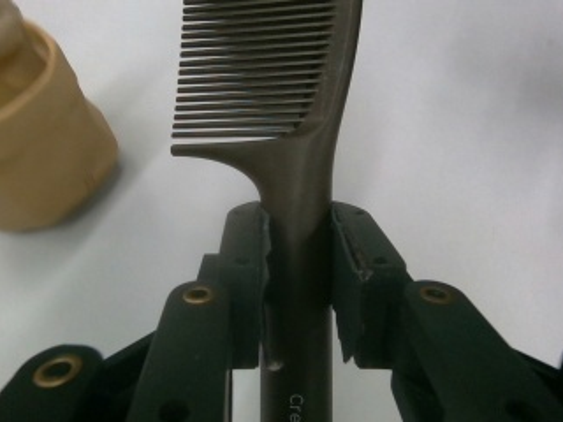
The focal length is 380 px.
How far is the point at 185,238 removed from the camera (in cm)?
20.4

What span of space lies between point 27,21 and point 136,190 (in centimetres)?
9.3

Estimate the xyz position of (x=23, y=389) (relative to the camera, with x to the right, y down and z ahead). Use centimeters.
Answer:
(-3.6, 2.5, 5.1)

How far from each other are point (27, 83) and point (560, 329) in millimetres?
305

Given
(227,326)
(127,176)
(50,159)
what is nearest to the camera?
(227,326)

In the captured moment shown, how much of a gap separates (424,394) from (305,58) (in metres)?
0.072

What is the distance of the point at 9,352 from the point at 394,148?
0.242m

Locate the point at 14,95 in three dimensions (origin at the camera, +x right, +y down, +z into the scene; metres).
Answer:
(-0.129, -0.056, 0.177)

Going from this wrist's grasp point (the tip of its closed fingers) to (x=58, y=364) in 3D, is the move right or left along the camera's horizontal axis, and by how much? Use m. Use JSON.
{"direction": "left", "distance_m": 0.037}

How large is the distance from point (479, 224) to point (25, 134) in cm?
24.4

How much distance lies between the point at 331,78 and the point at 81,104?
0.136 meters

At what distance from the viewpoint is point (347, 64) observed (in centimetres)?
8.9

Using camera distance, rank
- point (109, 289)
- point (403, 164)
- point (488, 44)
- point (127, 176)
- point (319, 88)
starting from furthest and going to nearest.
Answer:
point (488, 44)
point (403, 164)
point (127, 176)
point (109, 289)
point (319, 88)

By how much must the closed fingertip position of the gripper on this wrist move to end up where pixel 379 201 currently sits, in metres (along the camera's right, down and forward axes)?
(0.056, -0.013, 0.122)

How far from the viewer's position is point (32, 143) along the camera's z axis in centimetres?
14.9

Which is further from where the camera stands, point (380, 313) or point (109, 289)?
point (109, 289)

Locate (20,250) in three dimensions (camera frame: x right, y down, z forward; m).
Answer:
(-0.134, 0.020, 0.186)

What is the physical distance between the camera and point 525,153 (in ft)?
0.895

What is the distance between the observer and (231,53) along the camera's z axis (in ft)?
0.293

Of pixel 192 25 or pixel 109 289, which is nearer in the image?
pixel 192 25

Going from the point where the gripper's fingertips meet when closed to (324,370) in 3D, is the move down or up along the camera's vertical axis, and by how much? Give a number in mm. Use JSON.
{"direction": "down", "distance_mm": 29}

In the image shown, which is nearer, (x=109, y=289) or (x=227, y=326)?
(x=227, y=326)

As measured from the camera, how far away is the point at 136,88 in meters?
0.246

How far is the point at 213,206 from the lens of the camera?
0.216 meters

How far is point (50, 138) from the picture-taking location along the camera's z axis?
0.156m

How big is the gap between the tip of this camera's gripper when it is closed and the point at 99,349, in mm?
120

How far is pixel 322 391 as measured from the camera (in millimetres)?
86
